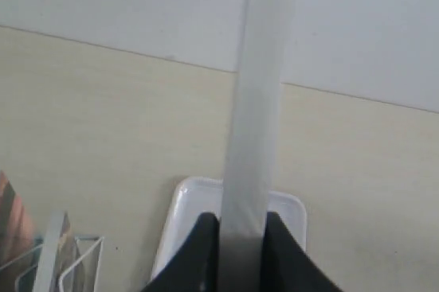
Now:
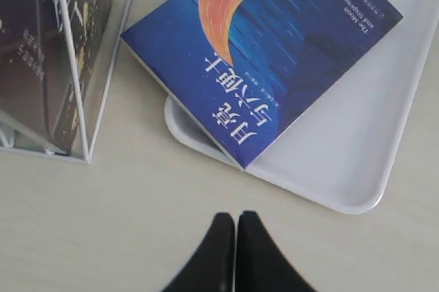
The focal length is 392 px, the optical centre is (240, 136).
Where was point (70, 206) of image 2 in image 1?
out of view
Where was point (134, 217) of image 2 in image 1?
out of view
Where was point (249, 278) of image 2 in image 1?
on the gripper
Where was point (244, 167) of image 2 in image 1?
out of view
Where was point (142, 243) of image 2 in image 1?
out of view
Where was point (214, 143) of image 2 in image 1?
out of view
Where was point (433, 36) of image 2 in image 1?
[311, 245]
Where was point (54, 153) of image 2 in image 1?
out of view
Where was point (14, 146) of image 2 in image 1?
out of view
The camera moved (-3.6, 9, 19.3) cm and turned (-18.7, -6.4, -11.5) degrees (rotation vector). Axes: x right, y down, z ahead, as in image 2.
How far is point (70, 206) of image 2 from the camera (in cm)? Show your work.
Match in image 1: out of view, so can't triangulate
Depth ≈ 30.9 cm
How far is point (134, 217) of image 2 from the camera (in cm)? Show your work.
Match in image 1: out of view, so can't triangulate
Depth ≈ 31.3 cm
